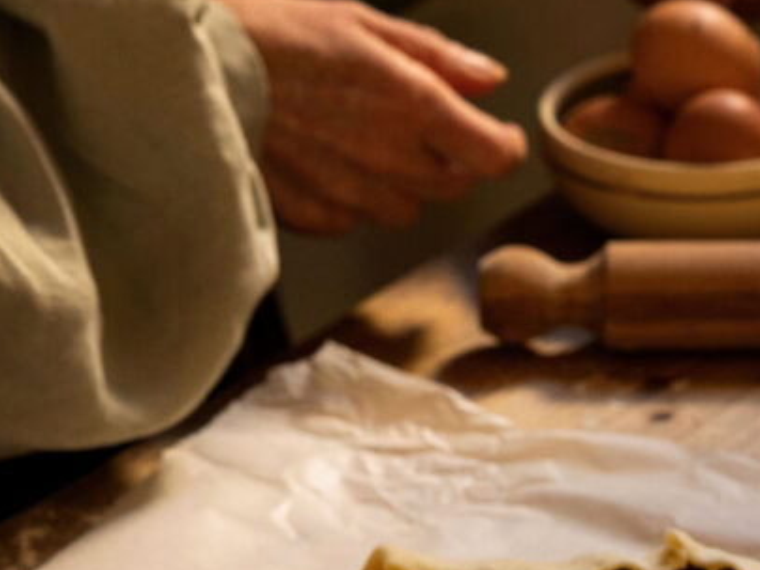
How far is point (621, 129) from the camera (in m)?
1.711
